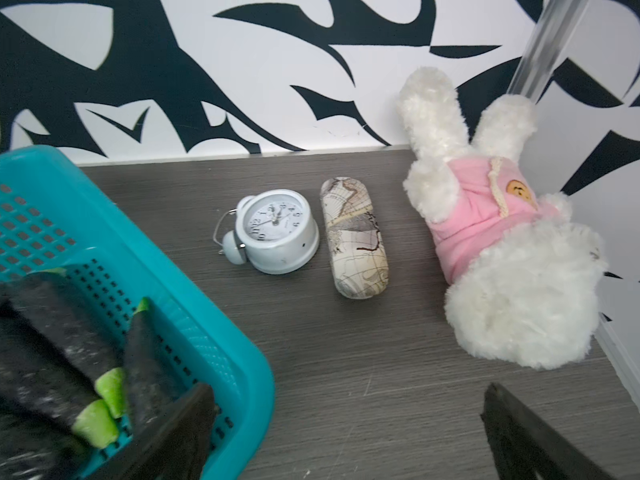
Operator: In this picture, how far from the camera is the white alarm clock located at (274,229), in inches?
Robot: About 11.5 in.
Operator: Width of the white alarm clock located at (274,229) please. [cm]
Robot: My estimate is 9.3 cm.
